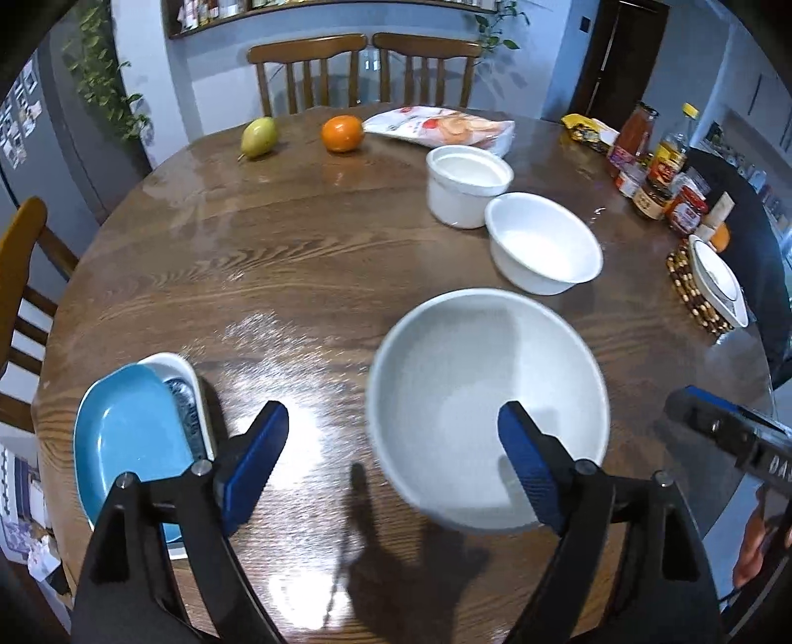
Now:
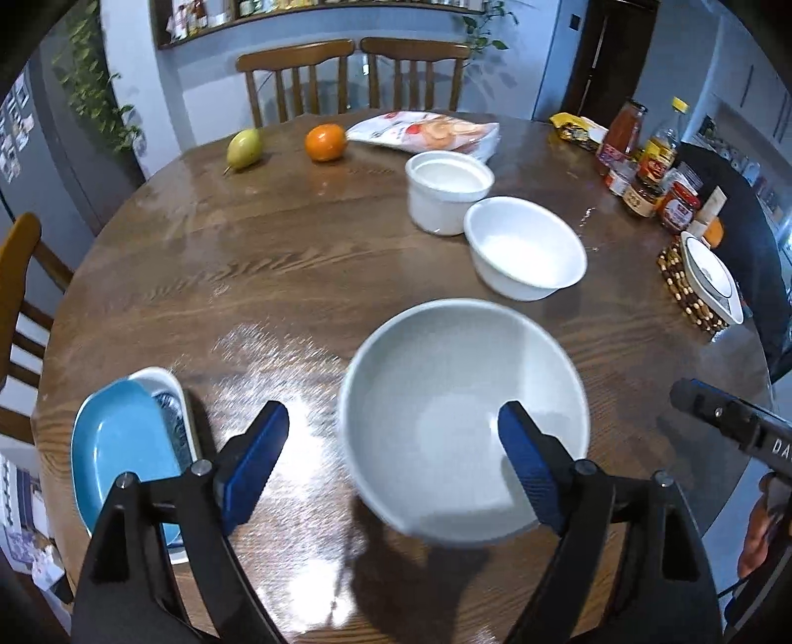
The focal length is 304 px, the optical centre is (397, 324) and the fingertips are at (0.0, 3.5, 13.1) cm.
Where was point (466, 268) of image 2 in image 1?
[484, 261]
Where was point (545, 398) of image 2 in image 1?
[569, 391]
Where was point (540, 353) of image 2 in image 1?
[563, 347]
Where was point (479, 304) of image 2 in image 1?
[504, 296]
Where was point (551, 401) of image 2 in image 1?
[574, 394]
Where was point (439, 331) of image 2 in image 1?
[465, 321]
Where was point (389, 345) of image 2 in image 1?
[414, 334]
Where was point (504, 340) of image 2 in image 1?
[527, 333]
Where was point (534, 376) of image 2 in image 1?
[558, 370]
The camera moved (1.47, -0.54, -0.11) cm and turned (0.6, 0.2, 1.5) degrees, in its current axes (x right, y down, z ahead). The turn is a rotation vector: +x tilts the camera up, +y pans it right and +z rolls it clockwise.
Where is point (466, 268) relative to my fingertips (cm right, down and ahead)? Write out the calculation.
In image 1: (484, 261)
Lens distortion: too large to triangulate
Depth ≈ 28.0 cm
Right of the camera ≈ 6.5 cm
Down from the camera ≈ -5.3 cm
Offset = (right, down, depth) - fingertips = (6.5, -5.3, 28.0) - (0.0, 3.5, 13.1) = (6.5, -8.8, 14.9) cm
Between the fingers? no
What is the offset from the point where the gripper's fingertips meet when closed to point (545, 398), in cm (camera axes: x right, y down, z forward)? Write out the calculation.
In image 1: (569, 391)
Lens distortion: too large to triangulate
Depth ≈ 17.3 cm
Right of the camera ≈ 9.4 cm
Down from the camera ≈ 4.7 cm
Offset = (right, down, depth) - fingertips = (9.4, 4.7, 17.3) - (0.0, 3.5, 13.1) = (9.4, 1.2, 4.2) cm
Between the fingers? no
